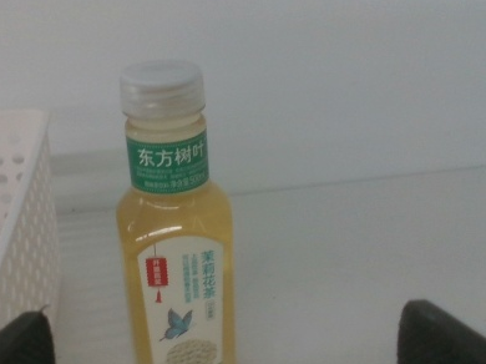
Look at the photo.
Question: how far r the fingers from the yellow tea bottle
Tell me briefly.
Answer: Around 16.2 cm to the yellow tea bottle.

